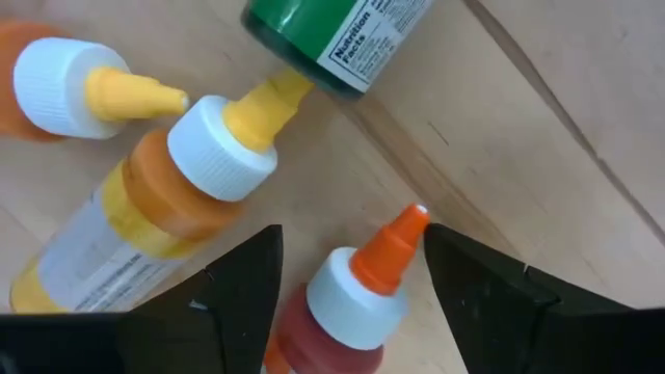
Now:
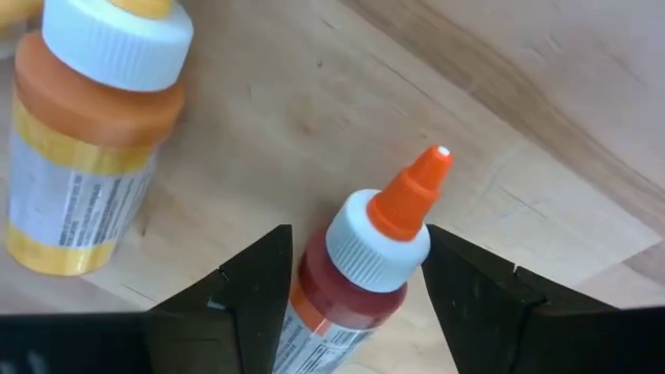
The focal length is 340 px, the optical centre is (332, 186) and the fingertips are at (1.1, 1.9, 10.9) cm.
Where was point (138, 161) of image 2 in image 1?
[183, 252]
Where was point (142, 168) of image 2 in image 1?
[183, 259]
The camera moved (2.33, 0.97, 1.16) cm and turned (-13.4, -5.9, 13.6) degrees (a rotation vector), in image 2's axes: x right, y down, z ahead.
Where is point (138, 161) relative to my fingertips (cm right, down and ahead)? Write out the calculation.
Match in image 1: (183, 252)
Lens distortion: small
With the camera's turn undone = (183, 252) rotated by (13.4, 5.9, -13.6) degrees = (235, 198)
Parallax in x = 235 - 138 = 97 px
Pixels from centre = 235 - 332 = -97 px
Depth = (focal length * move right - pixels from centre * move ahead) / parallax = (340 * 2.33 - (-97) * 1.16) / 97 = (792.2 - (-112.52)) / 97 = 904.72 / 97 = 9.3 cm
Right of the camera = (x - centre x) * depth / focal length = (138 - 332) * 9.3 / 340 = -5.3 cm
Down from the camera = (y - centre y) * depth / focal length = (161 - 186) * 9.3 / 340 = -0.7 cm
From the fingertips = (right, down, depth) - fingertips = (-5.3, -0.7, 9.3) - (1.1, 1.9, 10.9) = (-6.4, -2.6, -1.6) cm
If I closed now, would that point be between the fingertips? no
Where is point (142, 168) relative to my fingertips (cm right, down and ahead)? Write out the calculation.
Match in image 1: (183, 259)
Lens distortion: small
With the camera's turn undone = (183, 259) rotated by (13.4, 5.9, -13.6) degrees = (237, 205)
Parallax in x = 237 - 142 = 95 px
Pixels from centre = 237 - 332 = -95 px
Depth = (focal length * move right - pixels from centre * move ahead) / parallax = (340 * 2.33 - (-95) * 1.16) / 95 = (792.2 - (-110.2)) / 95 = 902.4 / 95 = 9.5 cm
Right of the camera = (x - centre x) * depth / focal length = (142 - 332) * 9.5 / 340 = -5.3 cm
Down from the camera = (y - centre y) * depth / focal length = (168 - 186) * 9.5 / 340 = -0.5 cm
From the fingertips = (right, down, depth) - fingertips = (-5.3, -0.5, 9.5) - (1.1, 1.9, 10.9) = (-6.4, -2.4, -1.4) cm
If I closed now, would that point be between the fingertips? no
